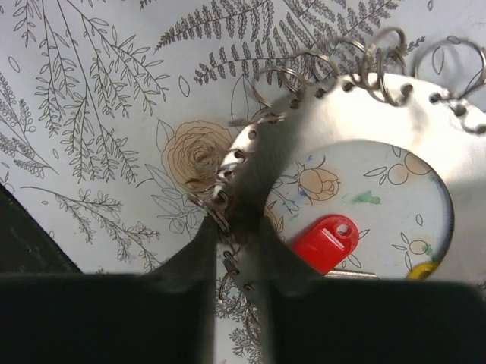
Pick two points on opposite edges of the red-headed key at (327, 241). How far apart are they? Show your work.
Real span ≈ 2.4 cm
Opposite edges: (312, 223), (343, 260)
Span in pixels = sqrt((343 - 312)^2 + (260 - 223)^2) = 48 px
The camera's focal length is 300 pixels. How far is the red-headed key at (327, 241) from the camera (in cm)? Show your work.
Depth = focal length * real span / span in pixels = 300 * 2.4 / 48 = 15.0 cm
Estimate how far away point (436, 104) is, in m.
0.119
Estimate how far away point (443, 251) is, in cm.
14.1
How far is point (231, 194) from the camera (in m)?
0.147
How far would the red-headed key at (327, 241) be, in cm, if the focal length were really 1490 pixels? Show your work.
Depth = focal length * real span / span in pixels = 1490 * 2.4 / 48 = 74.5 cm
